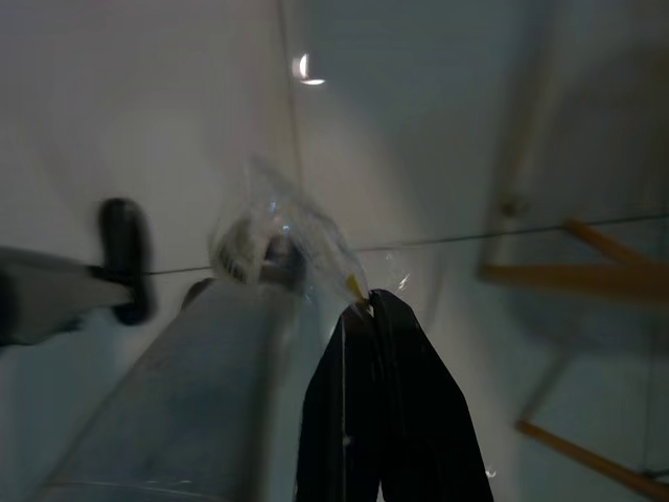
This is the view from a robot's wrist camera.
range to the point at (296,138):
61.7 centimetres.
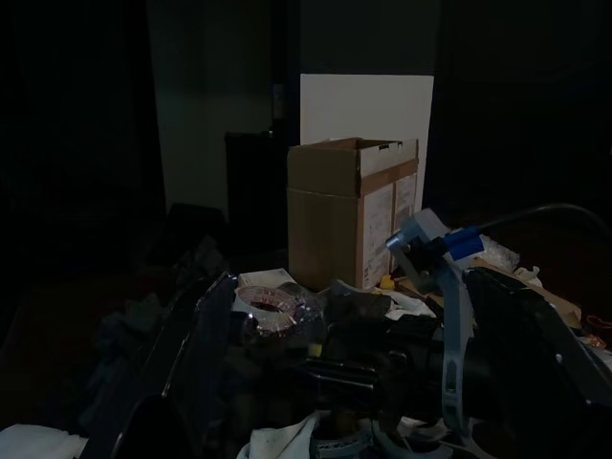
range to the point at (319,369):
27.1 centimetres.
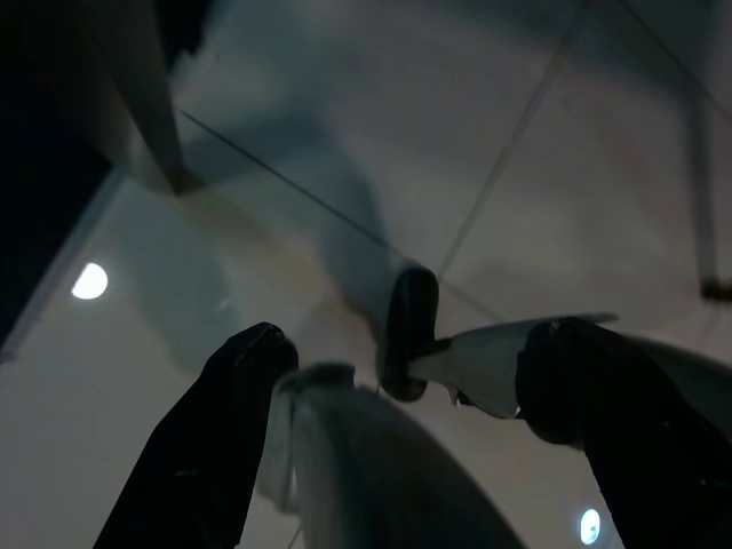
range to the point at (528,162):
75.3 centimetres.
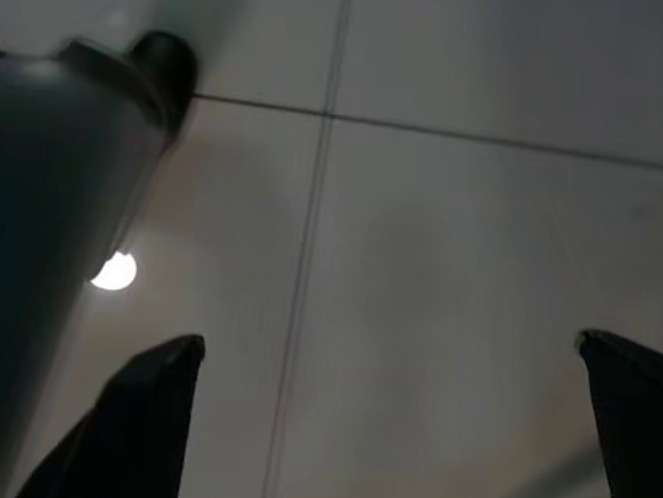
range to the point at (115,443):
7.7 centimetres.
